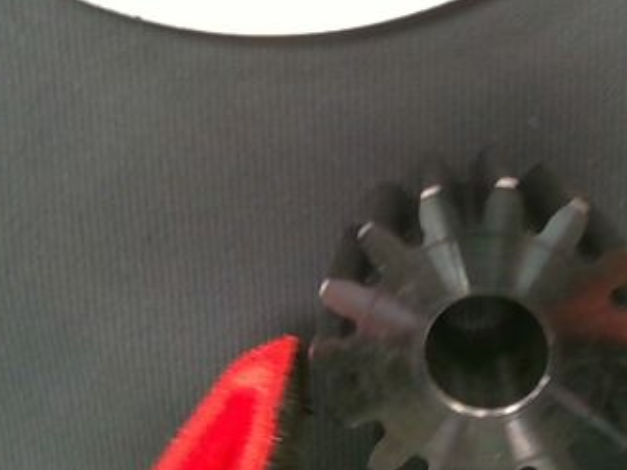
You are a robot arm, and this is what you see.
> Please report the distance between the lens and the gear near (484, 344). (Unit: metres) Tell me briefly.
About 0.093 m.
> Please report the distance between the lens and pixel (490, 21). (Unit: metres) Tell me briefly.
About 0.105 m.
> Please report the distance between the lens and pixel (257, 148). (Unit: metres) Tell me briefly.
About 0.117 m.
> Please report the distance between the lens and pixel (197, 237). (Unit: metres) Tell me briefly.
About 0.123 m.
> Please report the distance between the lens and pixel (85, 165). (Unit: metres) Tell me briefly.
About 0.122 m.
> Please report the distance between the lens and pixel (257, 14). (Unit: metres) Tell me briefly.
About 0.106 m.
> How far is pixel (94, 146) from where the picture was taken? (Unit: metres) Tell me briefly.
0.121 m from the camera.
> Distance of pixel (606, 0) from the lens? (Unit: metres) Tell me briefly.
The camera is 0.102 m from pixel (606, 0).
